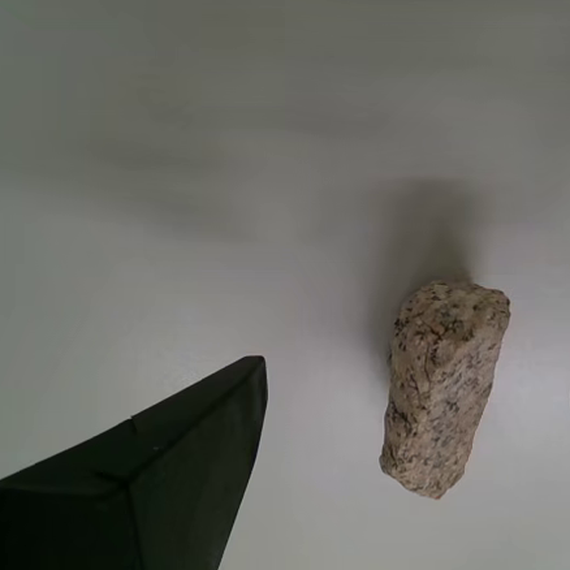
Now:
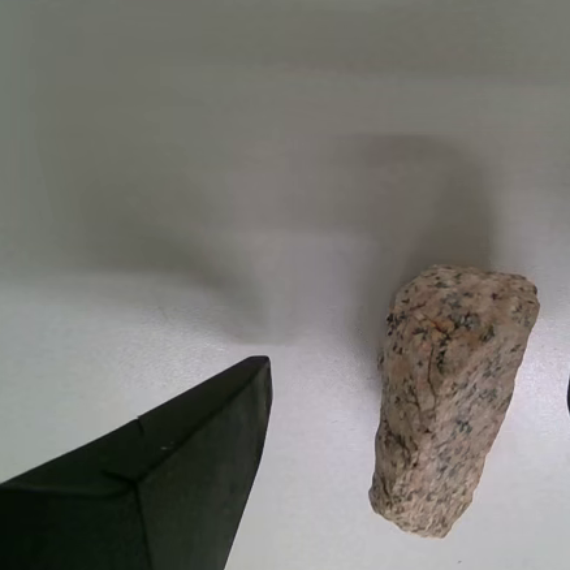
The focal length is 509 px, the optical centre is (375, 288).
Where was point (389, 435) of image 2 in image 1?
[395, 412]
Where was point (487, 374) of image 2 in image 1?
[469, 366]
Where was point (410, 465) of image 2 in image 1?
[411, 434]
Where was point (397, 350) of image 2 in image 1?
[402, 347]
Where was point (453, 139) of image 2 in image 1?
[448, 181]
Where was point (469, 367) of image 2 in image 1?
[454, 360]
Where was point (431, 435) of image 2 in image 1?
[426, 411]
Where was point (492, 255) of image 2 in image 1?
[480, 272]
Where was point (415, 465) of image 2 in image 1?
[415, 434]
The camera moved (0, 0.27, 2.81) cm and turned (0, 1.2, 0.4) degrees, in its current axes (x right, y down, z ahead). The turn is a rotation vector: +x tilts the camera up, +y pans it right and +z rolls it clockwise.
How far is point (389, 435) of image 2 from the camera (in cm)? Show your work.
Same point in image 1: (395, 412)
Lens distortion: small
Corrected for the turn = (395, 412) rotated by (0, -1.2, -0.4) degrees = (385, 412)
Shift in y = 412 - 435 = -23 px
Pixels from centre = 412 - 288 = 124 px
Depth = (focal length · move down - pixels from centre · move ahead) / shift = (509 · 0.27 - 124 · 2.81) / (-23) = (137.43 - 348.44) / (-23) = -211.01 / (-23) = 9.2 cm
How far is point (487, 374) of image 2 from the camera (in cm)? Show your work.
Same point in image 1: (469, 366)
Lens distortion: small
Corrected for the turn = (469, 366) rotated by (0, -1.2, -0.4) degrees = (459, 365)
Shift in x = 459 - 487 = -28 px
Pixels from centre = 459 - 375 = 84 px
Depth = (focal length · move right - pixels from centre · move ahead) / shift = (509 · 0 - 84 · 2.81) / (-28) = (0 - 236.04) / (-28) = -236.04 / (-28) = 8.4 cm
